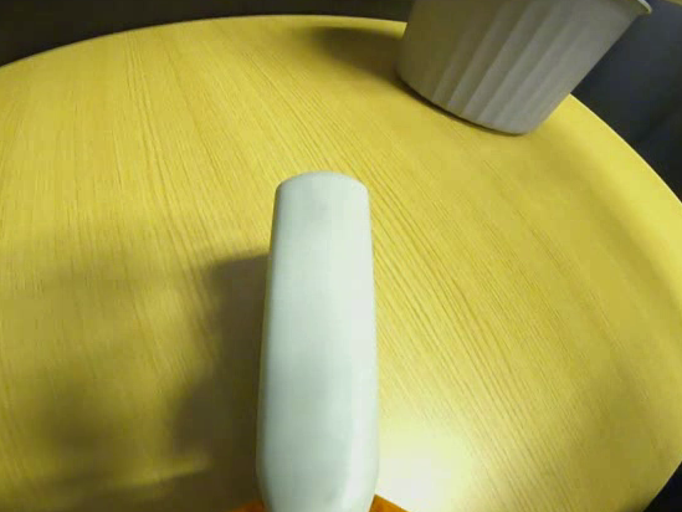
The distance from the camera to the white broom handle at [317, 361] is 10.2 centimetres.
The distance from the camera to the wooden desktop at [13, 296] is 15.9 centimetres.
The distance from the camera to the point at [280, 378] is 10.1 centimetres.
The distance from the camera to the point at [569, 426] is 19.5 centimetres.
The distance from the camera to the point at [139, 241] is 19.4 centimetres.
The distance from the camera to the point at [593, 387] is 21.5 centimetres.
